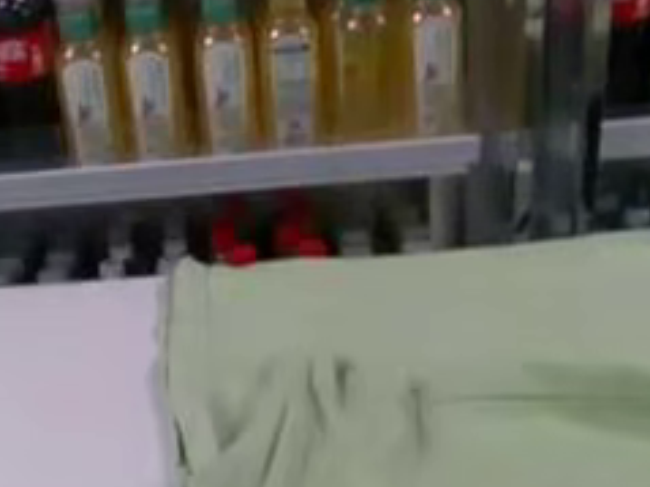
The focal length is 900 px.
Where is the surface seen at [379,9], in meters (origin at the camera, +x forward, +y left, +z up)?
(0.961, -0.049, 0.234)

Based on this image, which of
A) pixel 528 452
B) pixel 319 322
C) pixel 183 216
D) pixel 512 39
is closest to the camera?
pixel 528 452

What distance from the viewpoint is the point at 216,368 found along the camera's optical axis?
0.352 meters

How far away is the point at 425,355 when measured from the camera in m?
0.359

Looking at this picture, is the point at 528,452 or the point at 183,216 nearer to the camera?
the point at 528,452

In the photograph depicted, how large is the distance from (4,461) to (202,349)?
0.100 metres

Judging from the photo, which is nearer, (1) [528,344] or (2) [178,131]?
(1) [528,344]

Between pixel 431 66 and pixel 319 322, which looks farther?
pixel 431 66

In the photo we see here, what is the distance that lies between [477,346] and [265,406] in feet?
0.303

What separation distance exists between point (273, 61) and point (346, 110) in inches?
3.74

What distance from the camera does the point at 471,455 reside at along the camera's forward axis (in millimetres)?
298

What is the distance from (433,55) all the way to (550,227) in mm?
212

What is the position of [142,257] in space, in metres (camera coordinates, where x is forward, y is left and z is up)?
(1.117, 0.231, -0.017)

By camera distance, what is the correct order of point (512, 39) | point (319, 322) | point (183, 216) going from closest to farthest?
point (319, 322), point (512, 39), point (183, 216)

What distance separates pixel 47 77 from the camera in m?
0.933

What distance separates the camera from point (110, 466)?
29.2 cm

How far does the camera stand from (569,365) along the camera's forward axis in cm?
34.7

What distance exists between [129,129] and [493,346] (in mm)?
683

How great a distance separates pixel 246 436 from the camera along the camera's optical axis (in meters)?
0.304

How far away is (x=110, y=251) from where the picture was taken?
111.9 cm

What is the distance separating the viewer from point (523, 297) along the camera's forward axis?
0.406 metres

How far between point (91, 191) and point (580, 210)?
1.598 ft

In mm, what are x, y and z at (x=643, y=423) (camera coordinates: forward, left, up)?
(316, -104, -61)
